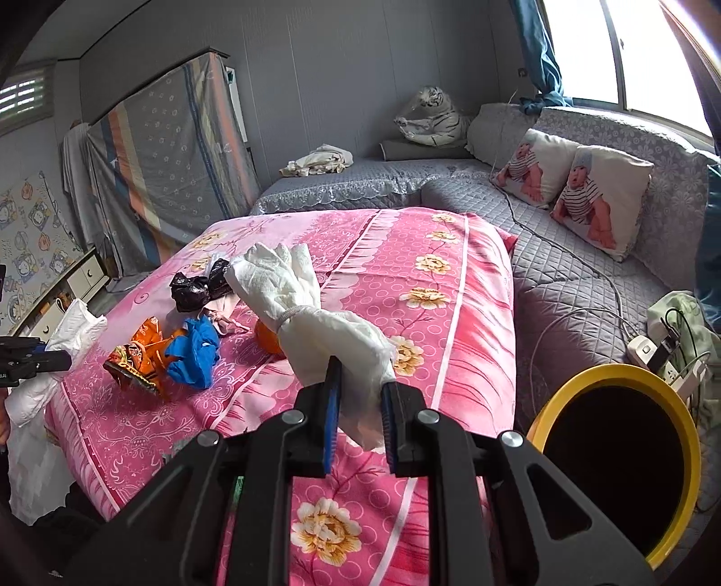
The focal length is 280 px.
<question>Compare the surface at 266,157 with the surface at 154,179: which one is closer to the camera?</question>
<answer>The surface at 154,179</answer>
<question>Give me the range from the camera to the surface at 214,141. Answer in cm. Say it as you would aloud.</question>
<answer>One hundred fifty-six centimetres</answer>
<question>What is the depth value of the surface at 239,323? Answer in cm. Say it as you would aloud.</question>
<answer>Thirty-four centimetres</answer>
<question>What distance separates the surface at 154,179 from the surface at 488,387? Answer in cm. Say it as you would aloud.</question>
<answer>Two hundred forty-eight centimetres</answer>
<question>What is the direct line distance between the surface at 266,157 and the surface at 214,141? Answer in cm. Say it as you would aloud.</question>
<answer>Sixty-two centimetres</answer>
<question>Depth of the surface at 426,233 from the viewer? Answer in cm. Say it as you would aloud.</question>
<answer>Forty-six centimetres</answer>
